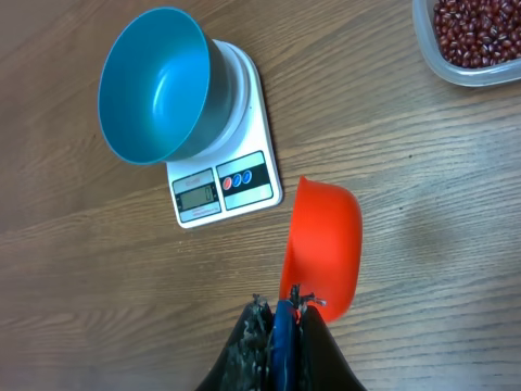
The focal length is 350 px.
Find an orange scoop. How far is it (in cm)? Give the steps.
Pixel: (325, 238)
Edge pixels: (287, 244), (359, 257)
Size in the image = sqrt((359 - 287)**2 + (257 - 244)**2) = 73 px
Real size ~ 2.9 cm
Distance from the camera = focal length * real size / size in the image = 350 * 2.9 / 73 = 13.9 cm
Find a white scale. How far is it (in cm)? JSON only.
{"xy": [224, 180], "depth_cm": 41.8}
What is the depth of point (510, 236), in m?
0.298
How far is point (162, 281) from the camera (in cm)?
47.9
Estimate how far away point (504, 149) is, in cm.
30.5
